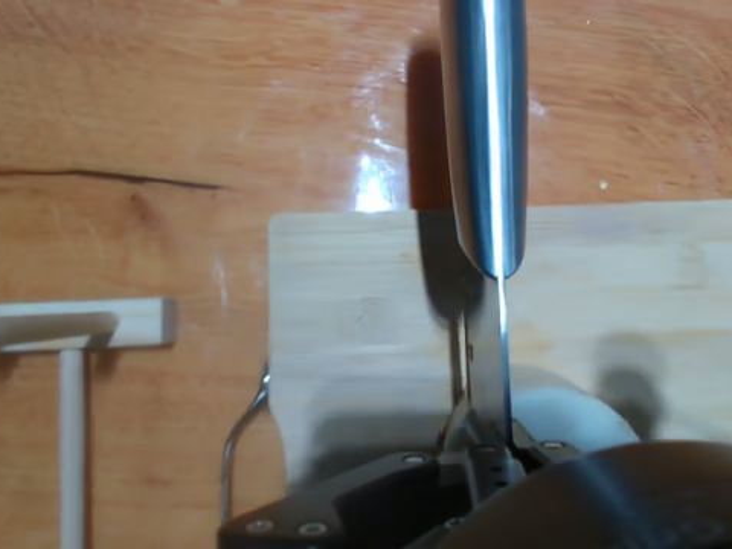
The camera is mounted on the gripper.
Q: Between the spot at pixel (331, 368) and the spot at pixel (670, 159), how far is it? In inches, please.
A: 6.9 inches
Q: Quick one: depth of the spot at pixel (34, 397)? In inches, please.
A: 11.7 inches
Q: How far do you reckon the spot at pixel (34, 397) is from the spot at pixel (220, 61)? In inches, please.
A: 6.5 inches
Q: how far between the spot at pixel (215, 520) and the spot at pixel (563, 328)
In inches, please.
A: 6.5 inches
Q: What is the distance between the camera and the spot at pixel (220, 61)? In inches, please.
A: 12.2 inches
